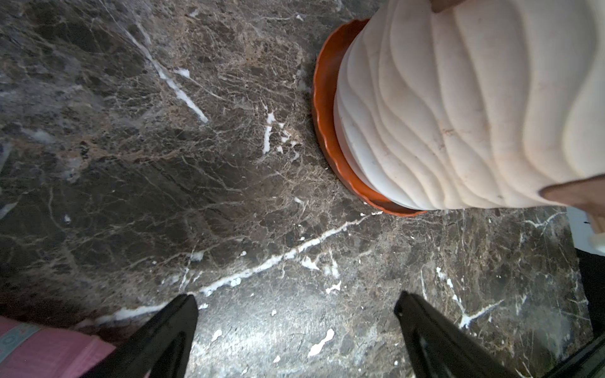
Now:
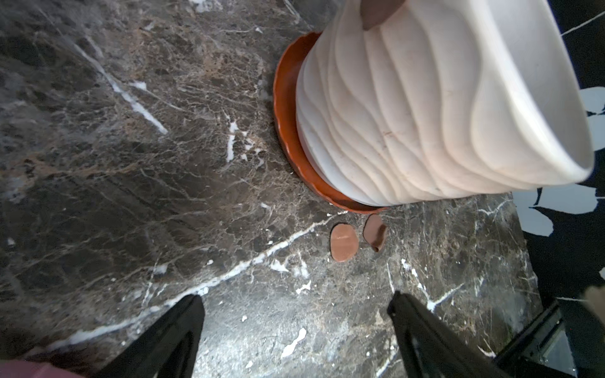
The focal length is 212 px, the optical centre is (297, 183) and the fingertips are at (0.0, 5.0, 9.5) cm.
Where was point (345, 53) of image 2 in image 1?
[403, 40]
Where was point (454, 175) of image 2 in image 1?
[526, 183]
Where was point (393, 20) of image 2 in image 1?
[473, 0]
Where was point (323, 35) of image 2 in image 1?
[372, 22]
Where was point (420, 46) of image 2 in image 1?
[509, 29]
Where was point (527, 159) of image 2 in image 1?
out of view
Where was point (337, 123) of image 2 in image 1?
[385, 117]
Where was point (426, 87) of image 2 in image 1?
[509, 79]
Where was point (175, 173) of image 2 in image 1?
[213, 162]
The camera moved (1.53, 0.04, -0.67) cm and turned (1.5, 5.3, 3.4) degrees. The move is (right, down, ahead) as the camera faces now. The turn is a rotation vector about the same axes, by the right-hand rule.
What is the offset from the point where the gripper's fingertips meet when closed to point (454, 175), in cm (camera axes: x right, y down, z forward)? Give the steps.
Same point in image 1: (526, 183)
Lens distortion: small
With the camera's turn undone = (526, 183) rotated by (-1.5, -5.3, -3.4) degrees = (487, 176)
Disparity in x = 487 - 454 = 33 px
Pixels from centre = 487 - 297 = 190 px
Depth = (focal length * move right - pixels from centre * move ahead) / disparity = (212 * 1.53 - 190 * (-0.67)) / 33 = (324.36 - (-127.3)) / 33 = 451.66 / 33 = 13.7 cm
Right of the camera = (x - centre x) * depth / focal length = (454 - 297) * 13.7 / 212 = 10.1 cm
Down from the camera = (y - centre y) * depth / focal length = (175 - 183) * 13.7 / 212 = -0.5 cm
From the fingertips = (right, down, depth) - fingertips = (10.1, -0.5, 13.7) - (0.0, 5.0, 9.5) = (10.1, -5.5, 4.2) cm
Between the fingers? no
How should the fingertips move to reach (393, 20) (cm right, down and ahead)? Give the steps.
Same point in image 1: (473, 0)
Lens distortion: small
With the camera's turn undone = (473, 0) rotated by (-1.5, -5.3, -3.4) degrees = (429, 12)
Disparity in x = 429 - 393 = 36 px
Pixels from centre = 429 - 297 = 132 px
Depth = (focal length * move right - pixels from centre * move ahead) / disparity = (212 * 1.53 - 132 * (-0.67)) / 36 = (324.36 - (-88.44)) / 36 = 412.8 / 36 = 11.5 cm
Right of the camera ≈ 5.2 cm
Down from the camera ≈ -8.3 cm
From the fingertips = (right, down, depth) - fingertips = (5.2, -8.3, 11.5) - (0.0, 5.0, 9.5) = (5.2, -13.3, 2.0) cm
Between the fingers? no
